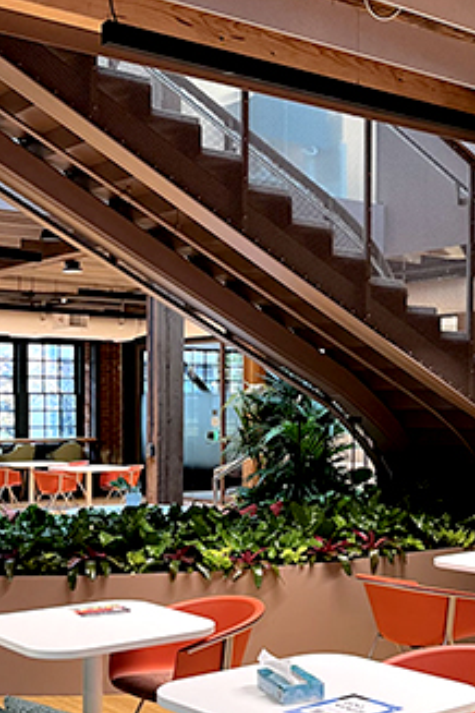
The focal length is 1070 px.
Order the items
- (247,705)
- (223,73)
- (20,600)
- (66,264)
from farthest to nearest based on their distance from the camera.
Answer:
1. (66,264)
2. (20,600)
3. (223,73)
4. (247,705)

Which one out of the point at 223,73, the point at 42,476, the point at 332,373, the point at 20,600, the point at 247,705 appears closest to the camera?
the point at 247,705

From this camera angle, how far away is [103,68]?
603 centimetres

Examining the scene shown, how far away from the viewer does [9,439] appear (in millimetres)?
18577

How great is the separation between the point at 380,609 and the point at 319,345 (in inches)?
128

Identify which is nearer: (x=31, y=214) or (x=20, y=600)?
(x=20, y=600)

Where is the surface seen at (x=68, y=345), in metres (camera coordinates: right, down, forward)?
(-3.11, -0.20, 19.67)

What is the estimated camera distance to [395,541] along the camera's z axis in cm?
705

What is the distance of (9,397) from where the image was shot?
19025 mm

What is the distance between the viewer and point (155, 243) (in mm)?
7568

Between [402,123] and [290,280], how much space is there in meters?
1.56

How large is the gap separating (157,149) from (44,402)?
13776 mm

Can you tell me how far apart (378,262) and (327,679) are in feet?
13.6

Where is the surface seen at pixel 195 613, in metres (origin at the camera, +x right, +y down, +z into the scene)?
(-0.19, 1.16, 4.80)

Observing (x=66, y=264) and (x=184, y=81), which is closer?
(x=184, y=81)

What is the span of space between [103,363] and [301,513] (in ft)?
43.4

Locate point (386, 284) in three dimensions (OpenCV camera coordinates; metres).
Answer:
(0.98, -0.47, 7.09)

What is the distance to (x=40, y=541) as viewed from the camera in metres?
5.97

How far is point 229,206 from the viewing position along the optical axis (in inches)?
254

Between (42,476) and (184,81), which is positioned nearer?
(184,81)

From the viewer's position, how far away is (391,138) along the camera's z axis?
706cm

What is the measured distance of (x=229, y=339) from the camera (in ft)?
28.6

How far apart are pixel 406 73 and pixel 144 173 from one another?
1669mm
